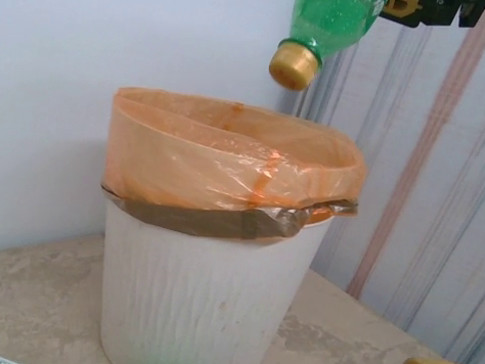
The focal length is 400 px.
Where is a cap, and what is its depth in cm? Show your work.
Location: (293, 64)
Opposite edges: (274, 55), (313, 78)
Size in the image = √((313 - 274)² + (78 - 55)²) = 45 px
Physical size ≈ 2.4 cm
Depth = focal length · physical size / size in the image = 400 · 2.4 / 45 = 21.3 cm
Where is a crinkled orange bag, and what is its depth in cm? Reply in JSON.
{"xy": [216, 155], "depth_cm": 30.8}
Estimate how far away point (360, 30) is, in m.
0.209
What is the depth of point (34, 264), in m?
0.632
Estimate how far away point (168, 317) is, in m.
0.397
